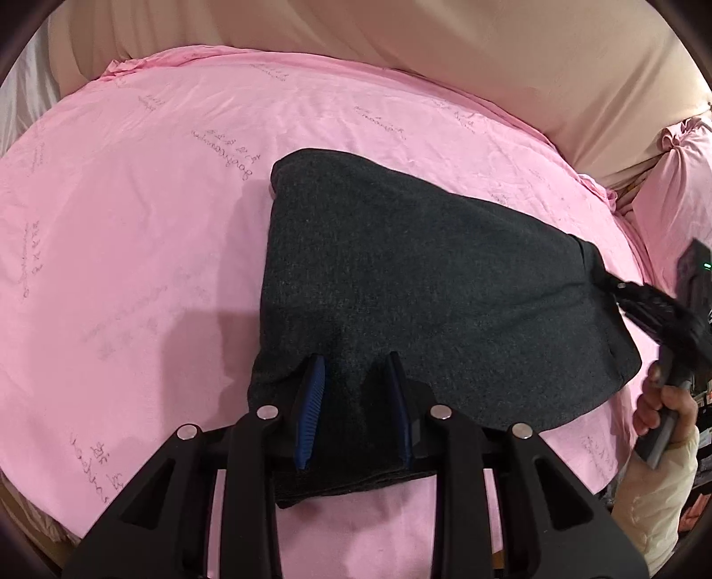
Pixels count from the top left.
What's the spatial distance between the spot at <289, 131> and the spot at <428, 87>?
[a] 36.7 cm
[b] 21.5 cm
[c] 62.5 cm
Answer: a
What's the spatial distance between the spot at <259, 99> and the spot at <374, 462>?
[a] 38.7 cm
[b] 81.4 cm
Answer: a
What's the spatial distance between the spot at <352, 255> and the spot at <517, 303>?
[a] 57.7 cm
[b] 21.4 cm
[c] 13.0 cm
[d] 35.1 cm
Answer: c
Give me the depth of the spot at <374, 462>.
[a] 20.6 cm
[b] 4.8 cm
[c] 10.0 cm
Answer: c
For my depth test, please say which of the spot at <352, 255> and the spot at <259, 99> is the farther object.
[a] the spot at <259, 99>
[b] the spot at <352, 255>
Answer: a
